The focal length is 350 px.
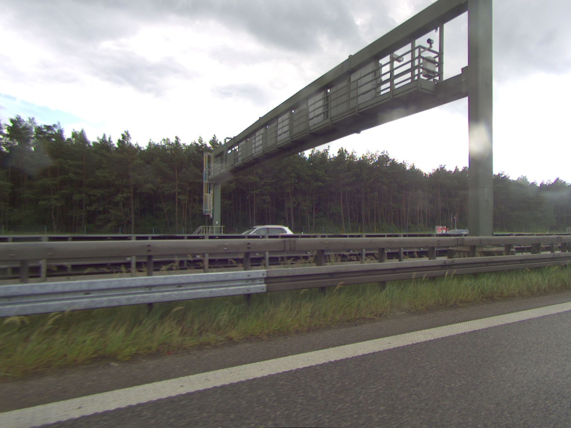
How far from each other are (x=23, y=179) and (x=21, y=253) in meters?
60.6

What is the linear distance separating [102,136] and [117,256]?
194 feet

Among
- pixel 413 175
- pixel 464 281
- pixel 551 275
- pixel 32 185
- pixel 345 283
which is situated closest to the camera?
pixel 345 283

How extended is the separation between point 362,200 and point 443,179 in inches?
786

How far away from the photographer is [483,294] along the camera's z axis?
6508 mm

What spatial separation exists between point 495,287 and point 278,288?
4674 millimetres

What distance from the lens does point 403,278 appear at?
21.0 ft

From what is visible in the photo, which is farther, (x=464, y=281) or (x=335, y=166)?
(x=335, y=166)

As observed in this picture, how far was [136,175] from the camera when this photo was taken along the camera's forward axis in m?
43.6

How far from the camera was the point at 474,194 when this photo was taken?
9397 millimetres

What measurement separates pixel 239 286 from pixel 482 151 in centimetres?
806

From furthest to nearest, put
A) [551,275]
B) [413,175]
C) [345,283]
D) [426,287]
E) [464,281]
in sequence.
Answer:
1. [413,175]
2. [551,275]
3. [464,281]
4. [426,287]
5. [345,283]

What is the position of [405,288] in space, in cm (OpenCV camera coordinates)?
(208, 123, 595)

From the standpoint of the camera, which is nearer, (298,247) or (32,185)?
(298,247)

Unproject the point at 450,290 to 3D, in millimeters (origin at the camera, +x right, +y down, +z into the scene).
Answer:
(2955, 1312, 6154)

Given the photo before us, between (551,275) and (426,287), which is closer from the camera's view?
(426,287)

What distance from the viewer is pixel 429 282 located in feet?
21.0

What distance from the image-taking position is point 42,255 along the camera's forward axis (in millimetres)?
4015

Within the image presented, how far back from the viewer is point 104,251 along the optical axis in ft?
14.0

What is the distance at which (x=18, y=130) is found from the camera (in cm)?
4730

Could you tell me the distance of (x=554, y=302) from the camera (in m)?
6.23

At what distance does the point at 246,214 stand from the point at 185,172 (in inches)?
847

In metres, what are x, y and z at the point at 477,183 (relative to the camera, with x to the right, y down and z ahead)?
(5.29, -0.80, 9.43)
